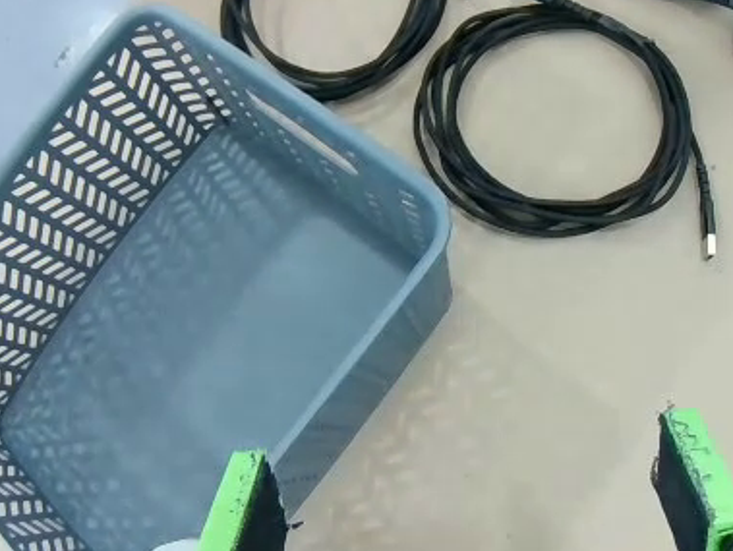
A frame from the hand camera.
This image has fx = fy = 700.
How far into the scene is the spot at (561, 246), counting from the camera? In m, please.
Depth: 0.397 metres.
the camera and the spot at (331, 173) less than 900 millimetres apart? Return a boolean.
true
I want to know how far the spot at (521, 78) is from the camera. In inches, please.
Looks like 16.8 inches.
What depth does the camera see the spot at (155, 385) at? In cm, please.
The camera is 43.1 centimetres from the spot at (155, 385).
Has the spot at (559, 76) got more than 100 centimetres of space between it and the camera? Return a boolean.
false
